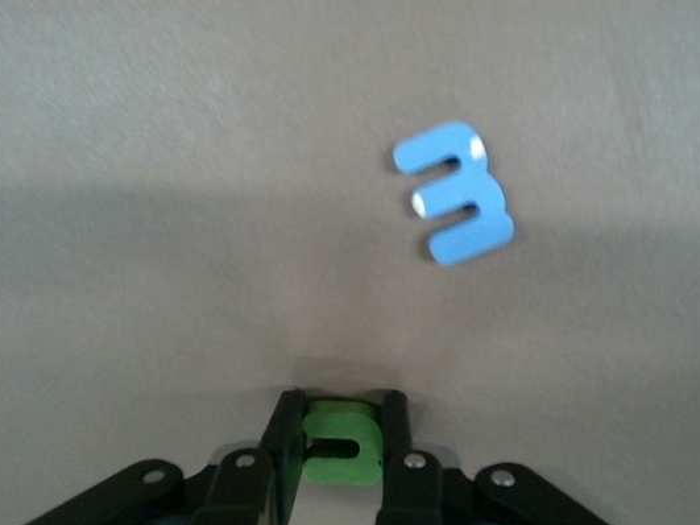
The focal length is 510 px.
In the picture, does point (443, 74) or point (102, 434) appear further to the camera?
point (102, 434)

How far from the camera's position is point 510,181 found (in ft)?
0.470

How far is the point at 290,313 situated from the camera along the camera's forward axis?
0.511 feet

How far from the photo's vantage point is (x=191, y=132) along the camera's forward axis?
0.150 metres

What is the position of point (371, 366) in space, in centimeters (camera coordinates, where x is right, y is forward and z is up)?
(0.7, 15.6, -3.1)

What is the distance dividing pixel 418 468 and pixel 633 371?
0.077m

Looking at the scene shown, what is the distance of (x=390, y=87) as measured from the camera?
0.466ft

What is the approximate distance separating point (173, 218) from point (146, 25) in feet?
0.181

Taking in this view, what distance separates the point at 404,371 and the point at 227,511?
0.072m

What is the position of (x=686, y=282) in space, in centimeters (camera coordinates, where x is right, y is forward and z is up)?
(9.8, 14.3, -0.6)

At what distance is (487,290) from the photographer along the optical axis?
0.149 meters

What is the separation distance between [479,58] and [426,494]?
4.37 inches

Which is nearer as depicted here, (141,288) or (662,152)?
(662,152)

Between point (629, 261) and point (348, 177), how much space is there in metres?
0.085

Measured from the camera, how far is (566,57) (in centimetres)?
13.6

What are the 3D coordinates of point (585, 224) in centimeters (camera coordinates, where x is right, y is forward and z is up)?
(6.8, 14.3, 1.1)

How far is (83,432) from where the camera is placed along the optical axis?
16.9 cm

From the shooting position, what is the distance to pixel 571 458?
15.5cm

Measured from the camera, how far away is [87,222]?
0.516 ft

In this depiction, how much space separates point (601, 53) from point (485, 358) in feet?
0.303
